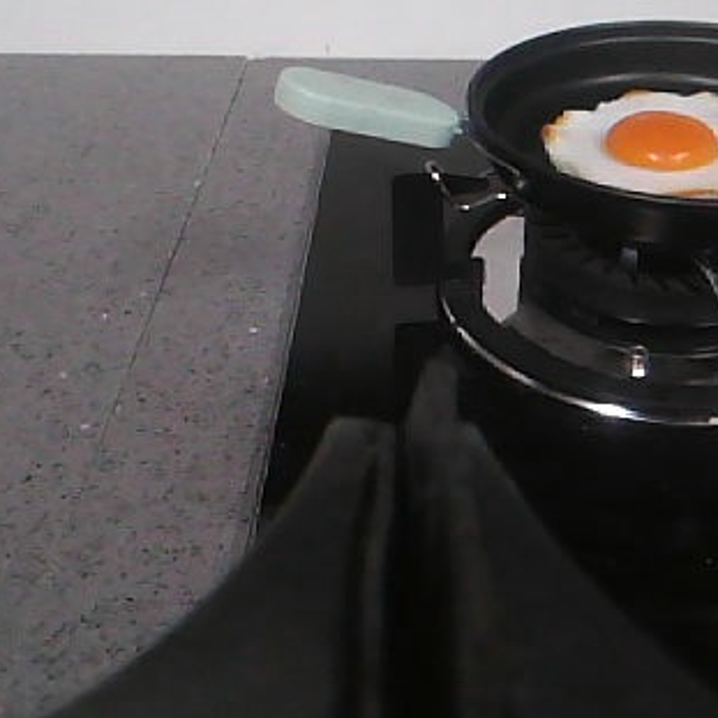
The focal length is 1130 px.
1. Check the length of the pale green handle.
64 mm
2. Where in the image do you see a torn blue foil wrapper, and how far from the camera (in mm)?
Not in view
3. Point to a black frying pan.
column 691, row 222
